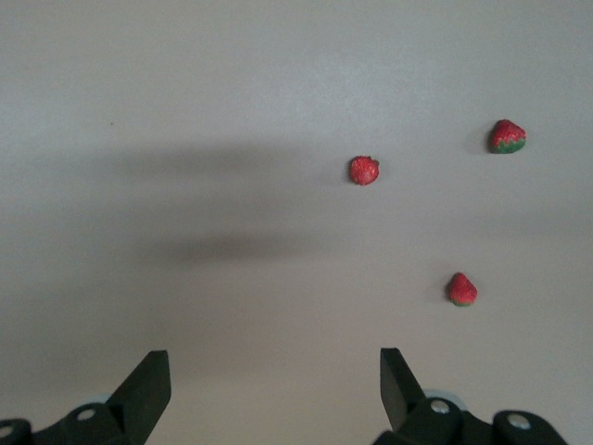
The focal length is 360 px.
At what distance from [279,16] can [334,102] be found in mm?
101

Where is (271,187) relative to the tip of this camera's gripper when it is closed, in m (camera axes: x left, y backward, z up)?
(0.019, -0.240, 0.100)

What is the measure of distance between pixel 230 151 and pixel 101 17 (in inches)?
7.09

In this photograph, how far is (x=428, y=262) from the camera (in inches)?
17.12

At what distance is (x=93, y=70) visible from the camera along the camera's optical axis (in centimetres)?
36.6

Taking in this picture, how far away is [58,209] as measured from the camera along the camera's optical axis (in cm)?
40.0

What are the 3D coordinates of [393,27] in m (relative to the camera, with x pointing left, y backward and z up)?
(-0.098, -0.367, 0.203)

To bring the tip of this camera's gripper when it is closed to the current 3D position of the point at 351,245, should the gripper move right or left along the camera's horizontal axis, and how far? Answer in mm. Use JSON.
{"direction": "right", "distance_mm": 73}

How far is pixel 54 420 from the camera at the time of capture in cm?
46.6

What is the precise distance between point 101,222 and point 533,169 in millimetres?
499

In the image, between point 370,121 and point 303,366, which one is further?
point 303,366

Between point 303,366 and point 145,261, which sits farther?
point 303,366

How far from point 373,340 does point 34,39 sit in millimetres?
502

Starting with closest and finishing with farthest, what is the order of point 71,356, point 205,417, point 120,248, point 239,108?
1. point 239,108
2. point 120,248
3. point 71,356
4. point 205,417

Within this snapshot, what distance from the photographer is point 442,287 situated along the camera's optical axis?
1.456 feet

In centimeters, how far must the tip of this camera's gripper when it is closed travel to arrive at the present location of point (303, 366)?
32.5

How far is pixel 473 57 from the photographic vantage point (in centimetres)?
37.8

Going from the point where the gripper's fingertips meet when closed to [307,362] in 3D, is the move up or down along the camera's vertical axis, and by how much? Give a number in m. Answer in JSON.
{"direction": "down", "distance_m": 0.120}

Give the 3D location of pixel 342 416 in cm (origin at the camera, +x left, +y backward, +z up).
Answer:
(-5.9, -48.6, -26.3)

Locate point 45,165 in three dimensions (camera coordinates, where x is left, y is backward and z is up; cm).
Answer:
(27.6, -38.7, 6.4)

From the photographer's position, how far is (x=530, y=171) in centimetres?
41.0

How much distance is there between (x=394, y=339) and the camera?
459 mm

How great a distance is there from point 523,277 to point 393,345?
18.3 cm

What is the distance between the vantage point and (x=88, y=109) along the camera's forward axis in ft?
1.229

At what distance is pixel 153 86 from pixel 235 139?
0.327 ft

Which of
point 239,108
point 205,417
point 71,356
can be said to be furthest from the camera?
point 205,417

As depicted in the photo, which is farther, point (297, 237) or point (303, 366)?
point (303, 366)
